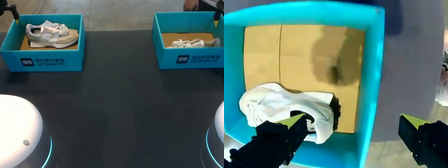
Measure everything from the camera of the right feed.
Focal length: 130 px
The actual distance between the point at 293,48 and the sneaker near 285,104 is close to 14 cm.
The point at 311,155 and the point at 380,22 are 28 cm apart.
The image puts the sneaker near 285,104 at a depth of 25 cm.
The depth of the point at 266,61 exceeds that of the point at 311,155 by 6 cm.
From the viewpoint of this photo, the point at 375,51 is 16 cm away.
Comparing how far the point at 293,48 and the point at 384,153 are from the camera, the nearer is the point at 293,48.
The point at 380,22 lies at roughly 14 cm from the camera.
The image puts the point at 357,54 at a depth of 29 cm.
